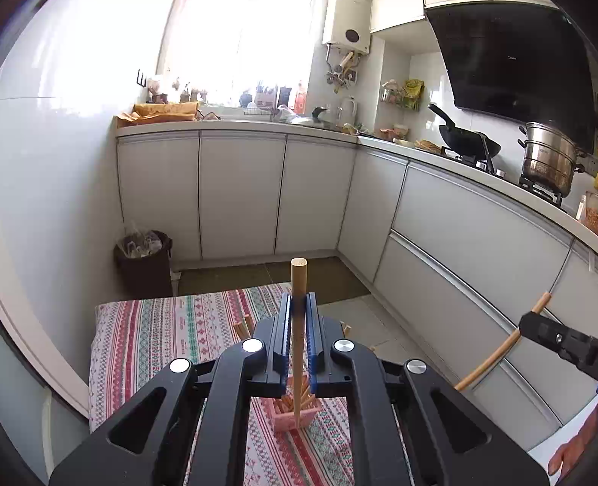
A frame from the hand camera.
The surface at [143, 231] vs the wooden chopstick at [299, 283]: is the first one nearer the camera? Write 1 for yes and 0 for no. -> 0
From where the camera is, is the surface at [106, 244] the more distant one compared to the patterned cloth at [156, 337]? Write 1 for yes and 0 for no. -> 1
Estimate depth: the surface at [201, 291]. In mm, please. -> 1038 millimeters
